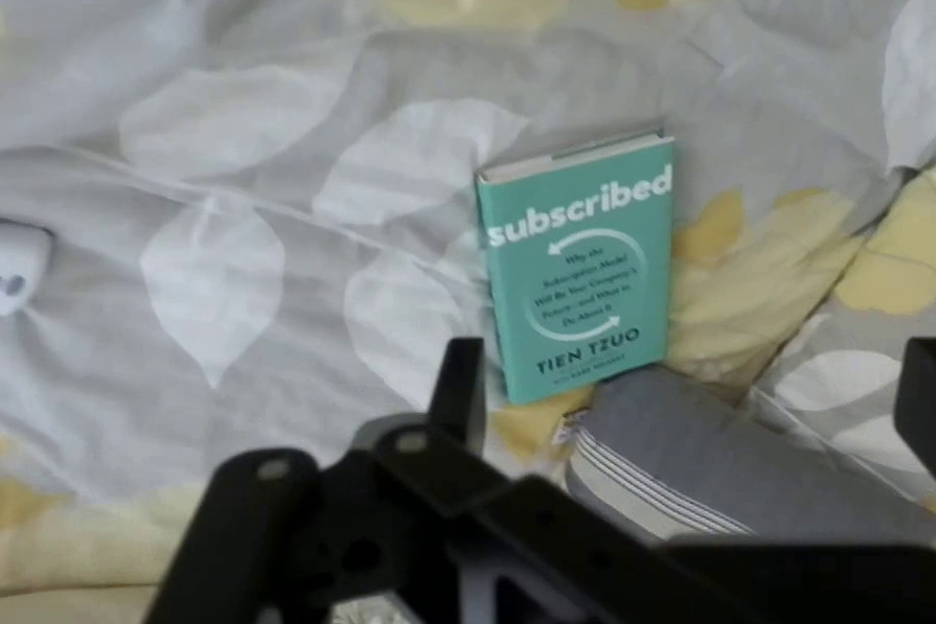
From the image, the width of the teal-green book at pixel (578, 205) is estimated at 16cm.
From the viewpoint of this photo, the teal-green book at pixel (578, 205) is 61cm away.
